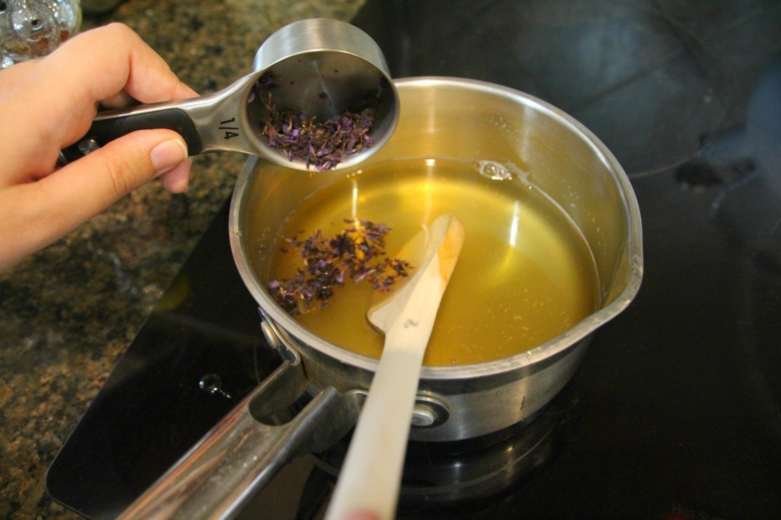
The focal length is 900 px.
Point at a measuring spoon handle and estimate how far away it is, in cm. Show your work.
Position in the image: (182, 119)
Edges: (60, 152), (246, 114)
Size in pixels = sqrt((246 - 60)^2 + (152 - 114)^2) = 190 px
Actual size: about 7.4 cm
Depth = focal length * actual size / size in pixels = 900 * 7.4 / 190 = 35.1 cm
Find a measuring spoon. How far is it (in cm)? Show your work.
Position in the image: (299, 86)
Edges: (60, 153), (385, 70)
Size in pixels = sqrt((385 - 60)^2 + (153 - 70)^2) = 335 px
Actual size: about 13.4 cm
Depth = focal length * actual size / size in pixels = 900 * 13.4 / 335 = 36.0 cm
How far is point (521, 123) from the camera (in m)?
0.425
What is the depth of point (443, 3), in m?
0.546
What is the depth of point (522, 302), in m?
0.414
